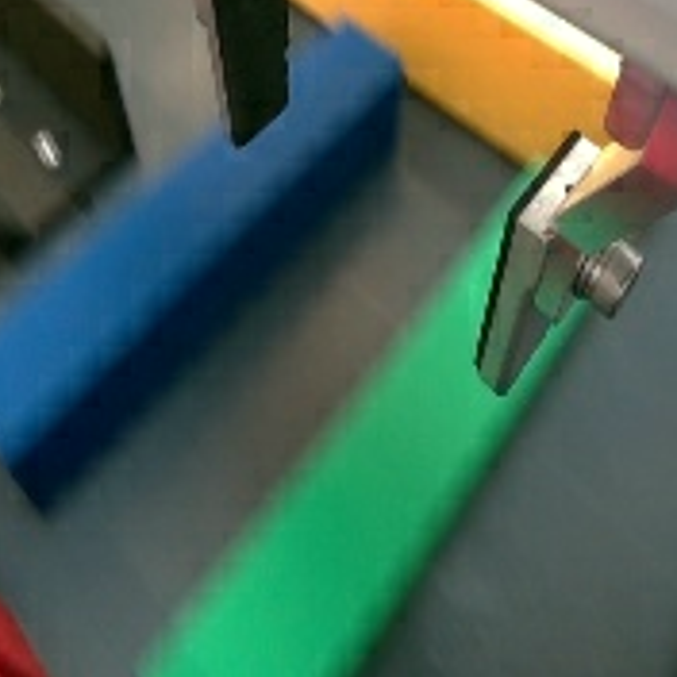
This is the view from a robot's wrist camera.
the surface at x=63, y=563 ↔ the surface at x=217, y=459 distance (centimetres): 5.8
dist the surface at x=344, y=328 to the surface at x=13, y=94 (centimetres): 19.5
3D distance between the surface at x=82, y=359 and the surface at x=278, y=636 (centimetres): 9.5
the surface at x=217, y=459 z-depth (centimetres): 22.2
